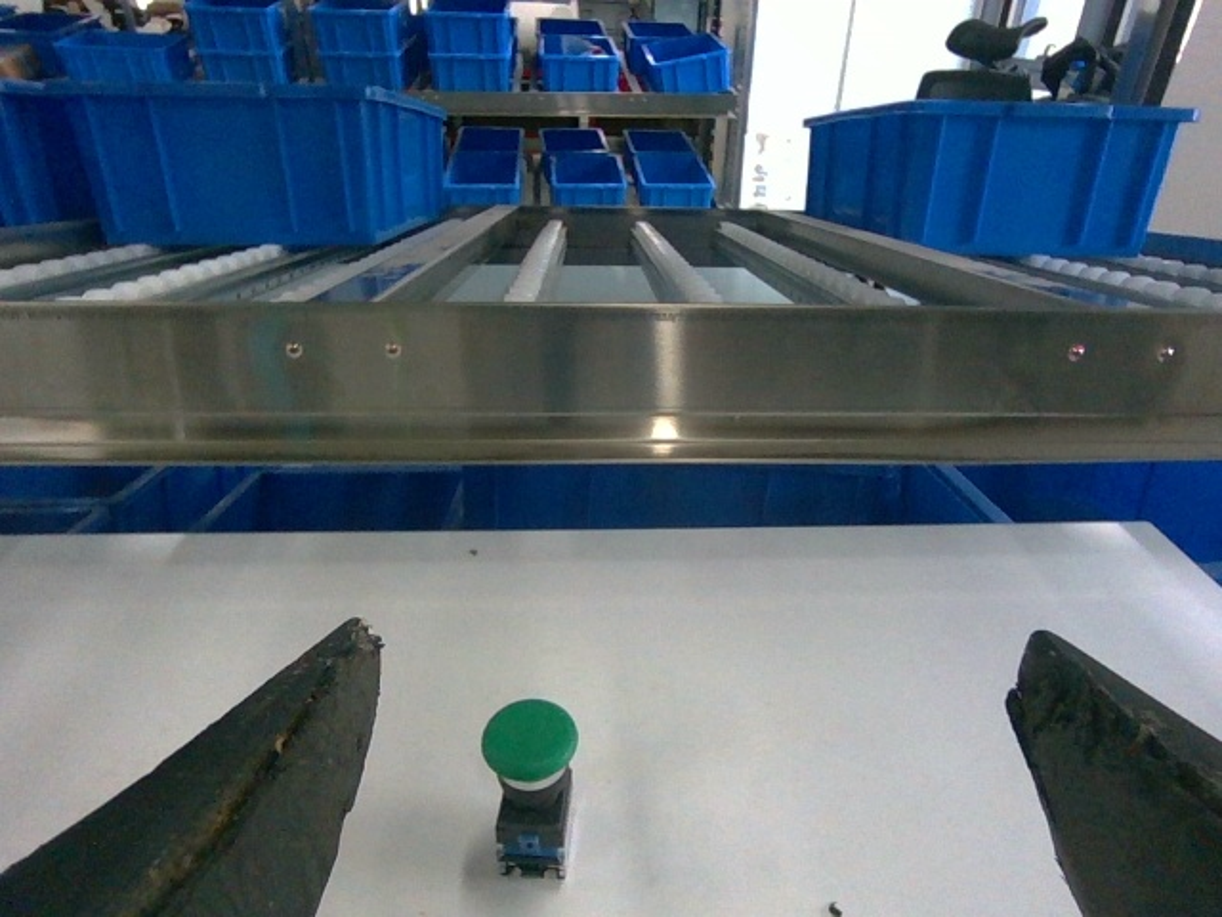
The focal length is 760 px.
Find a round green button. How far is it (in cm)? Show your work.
Pixel: (527, 744)
Edge pixels: (484, 755), (574, 725)
Apparent span = √((574 − 484)² + (755 − 725)²) = 95 px
Real span ≈ 3.7 cm
Distance = focal length × real span / apparent span = 760 × 3.7 / 95 = 29.6 cm
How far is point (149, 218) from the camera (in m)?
0.864
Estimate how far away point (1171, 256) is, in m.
0.933
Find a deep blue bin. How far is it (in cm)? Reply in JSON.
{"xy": [930, 172], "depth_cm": 88.7}
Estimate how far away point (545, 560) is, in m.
0.515
